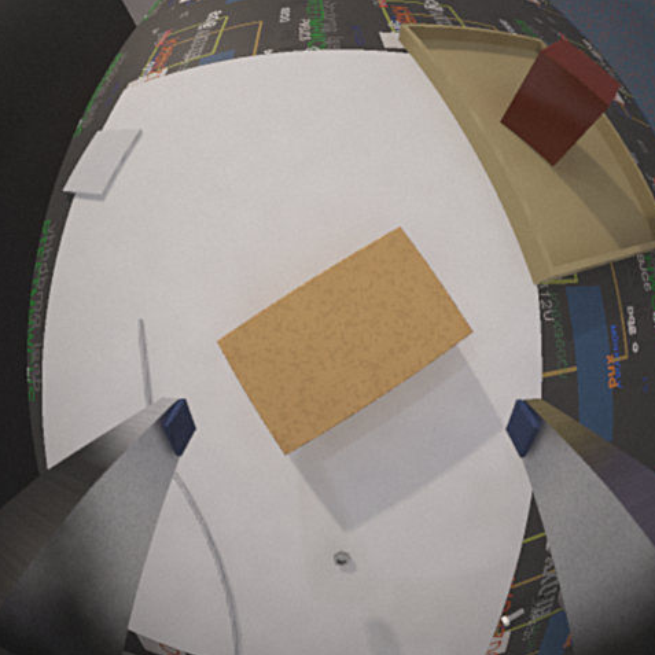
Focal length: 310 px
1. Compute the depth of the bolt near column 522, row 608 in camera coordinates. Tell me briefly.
Approximately 5.4 inches.
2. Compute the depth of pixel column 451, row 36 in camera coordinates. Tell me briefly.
Approximately 8.1 inches.
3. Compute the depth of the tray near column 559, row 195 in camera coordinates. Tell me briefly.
Approximately 7.1 inches.
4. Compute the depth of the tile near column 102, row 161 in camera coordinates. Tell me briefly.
Approximately 8.3 inches.
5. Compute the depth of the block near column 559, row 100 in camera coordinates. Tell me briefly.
Approximately 5.2 inches.
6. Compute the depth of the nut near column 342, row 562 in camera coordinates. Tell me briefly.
Approximately 6.3 inches.
